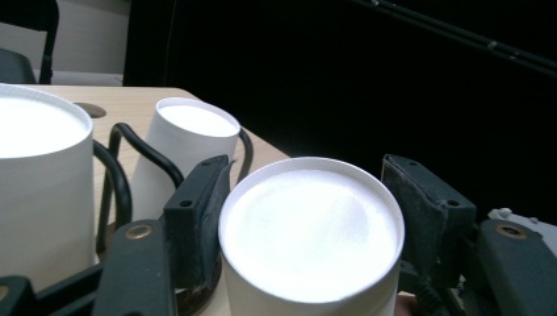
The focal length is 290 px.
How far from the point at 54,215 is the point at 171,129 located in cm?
7.2

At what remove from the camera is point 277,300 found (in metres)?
0.065

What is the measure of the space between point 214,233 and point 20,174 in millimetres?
63

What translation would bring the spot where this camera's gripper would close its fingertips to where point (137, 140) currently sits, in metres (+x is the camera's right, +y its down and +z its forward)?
(-0.087, -0.017, 0.043)

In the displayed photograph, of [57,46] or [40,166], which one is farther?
[57,46]

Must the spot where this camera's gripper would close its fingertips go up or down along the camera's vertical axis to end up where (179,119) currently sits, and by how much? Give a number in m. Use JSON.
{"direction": "up", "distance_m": 0.031}

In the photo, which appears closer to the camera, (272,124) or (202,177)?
(202,177)

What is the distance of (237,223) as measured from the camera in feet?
0.274

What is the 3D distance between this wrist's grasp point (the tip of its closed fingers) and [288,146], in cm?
108.3

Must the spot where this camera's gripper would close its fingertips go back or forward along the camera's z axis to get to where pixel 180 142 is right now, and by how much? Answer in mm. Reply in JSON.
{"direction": "forward", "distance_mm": 49}

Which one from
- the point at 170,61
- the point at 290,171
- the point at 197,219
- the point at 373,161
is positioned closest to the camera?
the point at 197,219

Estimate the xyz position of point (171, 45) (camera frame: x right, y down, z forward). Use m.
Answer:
(-0.529, -0.555, 1.397)

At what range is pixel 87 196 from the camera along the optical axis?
0.117 metres

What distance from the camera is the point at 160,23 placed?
1318 mm

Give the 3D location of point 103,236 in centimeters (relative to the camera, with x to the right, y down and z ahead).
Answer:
(-13.1, 5.8, 21.1)

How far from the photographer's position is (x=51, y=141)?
9.6cm

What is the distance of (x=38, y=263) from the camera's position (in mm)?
106

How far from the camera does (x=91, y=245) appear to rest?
5.14 inches

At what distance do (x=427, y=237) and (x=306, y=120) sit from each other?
3.521ft

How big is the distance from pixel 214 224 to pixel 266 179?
2.2cm

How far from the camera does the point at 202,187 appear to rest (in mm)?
79

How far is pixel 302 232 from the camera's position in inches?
3.16

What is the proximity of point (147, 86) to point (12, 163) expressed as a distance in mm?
1524

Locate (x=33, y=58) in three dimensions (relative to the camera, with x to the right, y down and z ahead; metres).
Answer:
(-1.070, -0.434, 1.235)

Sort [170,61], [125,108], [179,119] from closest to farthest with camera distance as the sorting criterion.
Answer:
[179,119] → [125,108] → [170,61]

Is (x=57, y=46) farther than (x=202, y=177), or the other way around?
(x=57, y=46)

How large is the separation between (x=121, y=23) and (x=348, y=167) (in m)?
1.764
